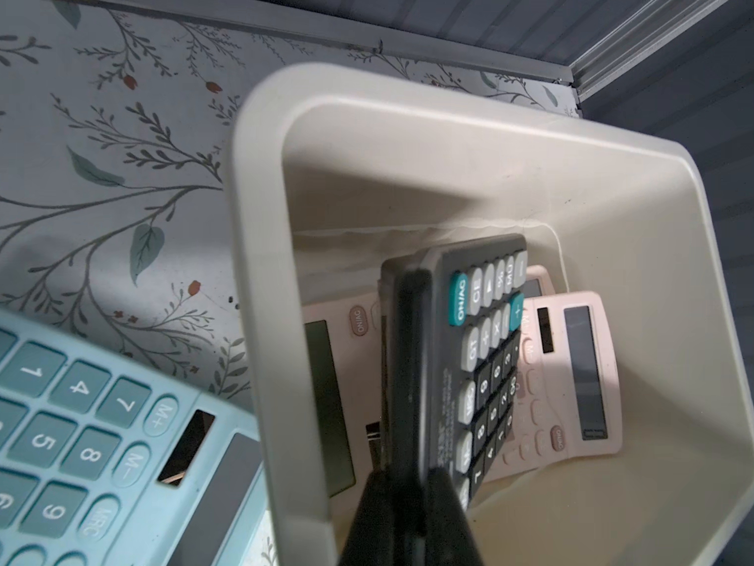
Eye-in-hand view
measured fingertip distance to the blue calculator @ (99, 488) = 0.143 metres
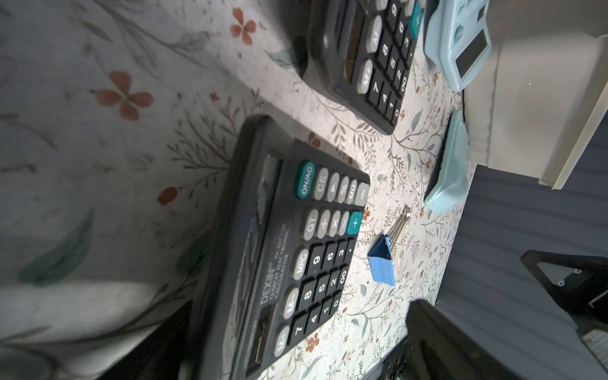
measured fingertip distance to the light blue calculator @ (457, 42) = 0.257 metres
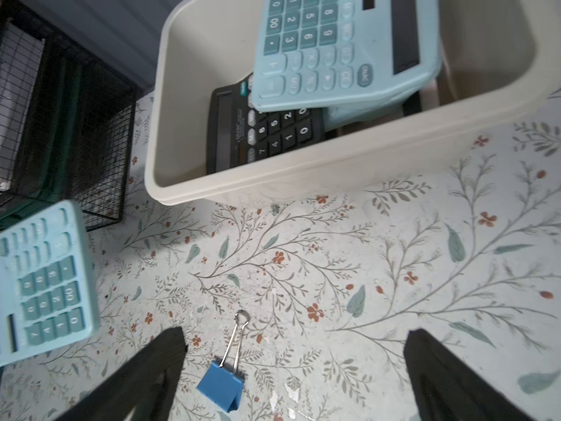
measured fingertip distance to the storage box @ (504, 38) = 0.191 metres
